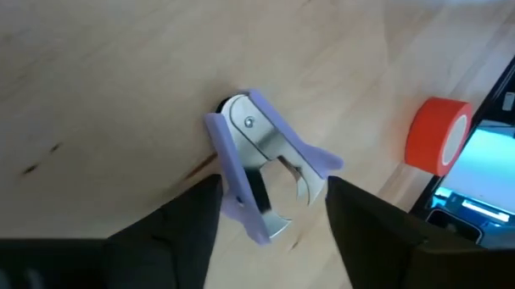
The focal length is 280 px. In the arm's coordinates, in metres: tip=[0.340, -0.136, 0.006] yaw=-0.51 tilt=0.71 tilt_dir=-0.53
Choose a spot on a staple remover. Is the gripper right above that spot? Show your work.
Staple remover: pixel (264, 161)
Where the gripper would land: (249, 174)
Error right in the image ≈ -0.004 m
Error up in the image ≈ 0.014 m
Image right, in the arm's axes = (cos(yaw), sin(yaw)) = (cos(-0.51), sin(-0.51)) = (0.873, -0.488)
Image up, in the arm's axes = (-sin(yaw), cos(yaw)) = (0.488, 0.873)
Move = error right * image right + error up * image up = -0.004 * (0.873, -0.488) + 0.014 * (0.488, 0.873) = (0.003, 0.014) m
Target = tip + move = (0.340, -0.136) + (0.003, 0.014) = (0.343, -0.122) m
Distance to move = sqrt(0.003^2 + 0.014^2) = 0.014 m
Lined up (within 0.02 m)? 0.014 < 0.02, so yes
